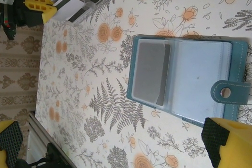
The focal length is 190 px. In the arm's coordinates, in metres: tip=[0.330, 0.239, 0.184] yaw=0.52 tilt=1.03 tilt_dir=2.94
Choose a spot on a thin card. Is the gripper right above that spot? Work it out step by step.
Thin card: pixel (68, 9)
Where the gripper would land: (230, 104)
Error right in the image ≈ -0.275 m
Error up in the image ≈ 0.188 m
Image right, in the arm's axes = (cos(yaw), sin(yaw)) = (cos(0.52), sin(0.52)) = (0.868, 0.497)
Image up, in the arm's axes = (-sin(yaw), cos(yaw)) = (-0.497, 0.868)
Move = error right × image right + error up × image up = -0.275 × (0.868, 0.497) + 0.188 × (-0.497, 0.868) = (-0.332, 0.027) m
New position = tip + move = (0.330, 0.239) + (-0.332, 0.027) = (-0.002, 0.266) m
Length of the move = √((-0.332)² + 0.027²) = 0.333 m
Lined up (within 0.02 m)? 0.333 ≥ 0.02, so no
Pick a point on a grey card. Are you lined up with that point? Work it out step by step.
Grey card: pixel (150, 72)
Where the gripper would land: (230, 104)
Error right in the image ≈ -0.100 m
Error up in the image ≈ 0.041 m
Image right, in the arm's axes = (cos(yaw), sin(yaw)) = (cos(0.52), sin(0.52)) = (0.868, 0.497)
Image up, in the arm's axes = (-sin(yaw), cos(yaw)) = (-0.497, 0.868)
Move = error right × image right + error up × image up = -0.100 × (0.868, 0.497) + 0.041 × (-0.497, 0.868) = (-0.107, -0.014) m
New position = tip + move = (0.330, 0.239) + (-0.107, -0.014) = (0.223, 0.225) m
Length of the move = √((-0.107)² + (-0.014)²) = 0.108 m
Lined up (within 0.02 m)? 0.108 ≥ 0.02, so no
